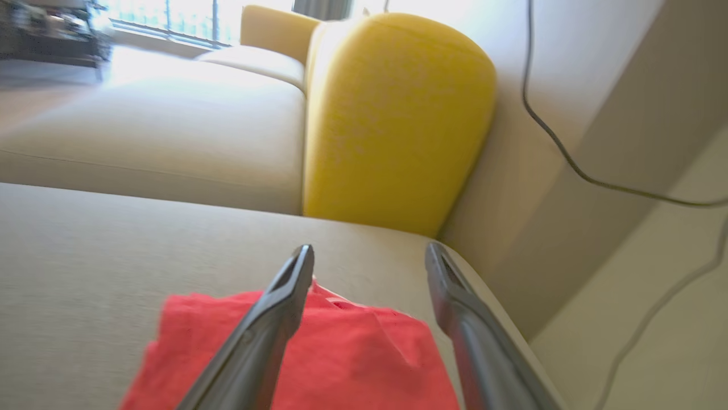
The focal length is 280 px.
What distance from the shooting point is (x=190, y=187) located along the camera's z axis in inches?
20.88

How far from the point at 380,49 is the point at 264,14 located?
2.508m

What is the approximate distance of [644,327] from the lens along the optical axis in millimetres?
404

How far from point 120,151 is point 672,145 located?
2.861 feet

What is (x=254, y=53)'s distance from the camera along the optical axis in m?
1.901

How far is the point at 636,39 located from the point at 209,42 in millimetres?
3999

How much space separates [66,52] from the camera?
1892mm

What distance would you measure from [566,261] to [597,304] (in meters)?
0.102

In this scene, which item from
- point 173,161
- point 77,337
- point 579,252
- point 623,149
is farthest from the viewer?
point 173,161

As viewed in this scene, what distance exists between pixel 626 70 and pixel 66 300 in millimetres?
608

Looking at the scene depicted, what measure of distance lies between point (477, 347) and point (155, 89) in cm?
105.1

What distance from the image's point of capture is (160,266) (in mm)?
281

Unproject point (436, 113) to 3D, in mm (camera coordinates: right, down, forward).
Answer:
(124, -197, 480)

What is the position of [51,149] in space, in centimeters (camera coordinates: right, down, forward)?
(-55.5, -14.0, 47.0)

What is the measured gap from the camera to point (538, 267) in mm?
465

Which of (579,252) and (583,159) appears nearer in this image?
(583,159)

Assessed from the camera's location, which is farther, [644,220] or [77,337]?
[644,220]

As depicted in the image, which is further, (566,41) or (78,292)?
(566,41)

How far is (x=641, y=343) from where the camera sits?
409 millimetres

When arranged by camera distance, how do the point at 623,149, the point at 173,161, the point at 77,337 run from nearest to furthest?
the point at 77,337 < the point at 623,149 < the point at 173,161

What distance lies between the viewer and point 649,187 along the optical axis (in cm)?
38.4

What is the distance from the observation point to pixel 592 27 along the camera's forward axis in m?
0.339

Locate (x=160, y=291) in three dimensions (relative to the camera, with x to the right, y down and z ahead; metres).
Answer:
(-0.189, 0.059, 0.257)
